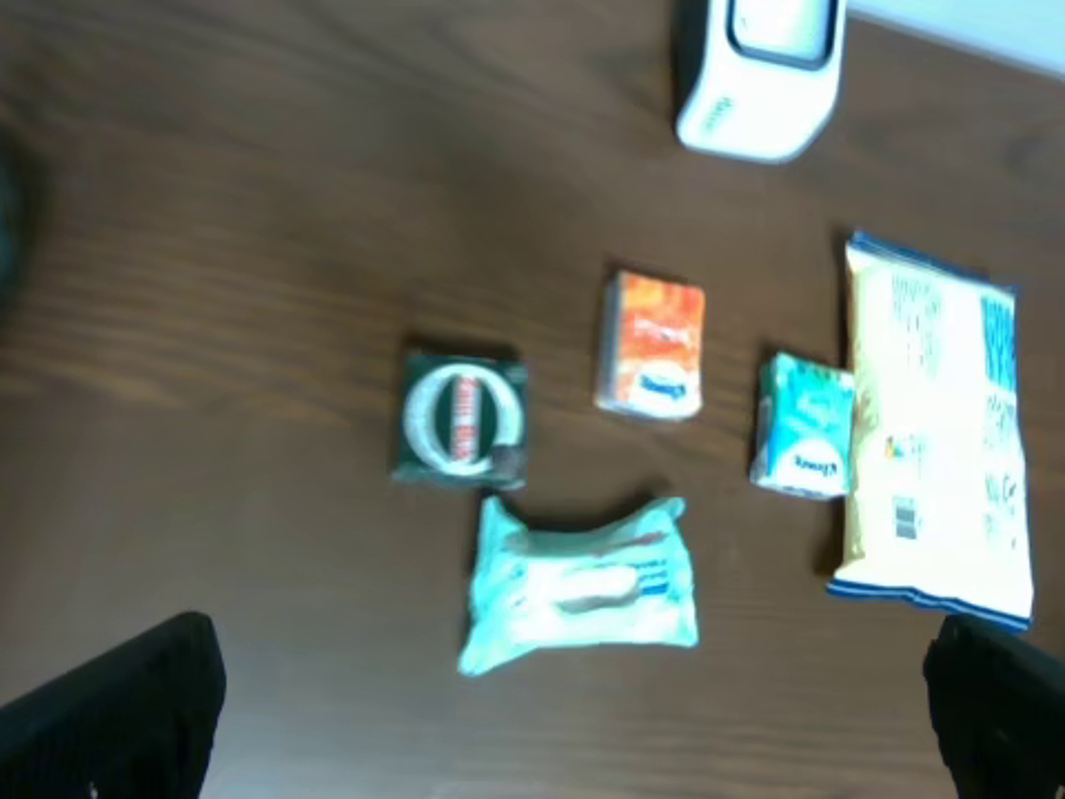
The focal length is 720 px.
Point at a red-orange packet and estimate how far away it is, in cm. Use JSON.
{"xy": [648, 342], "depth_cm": 38.5}
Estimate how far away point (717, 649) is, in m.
0.393
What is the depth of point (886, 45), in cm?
53.0
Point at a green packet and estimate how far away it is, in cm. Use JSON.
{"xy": [462, 409], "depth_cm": 35.7}
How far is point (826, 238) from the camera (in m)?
0.475
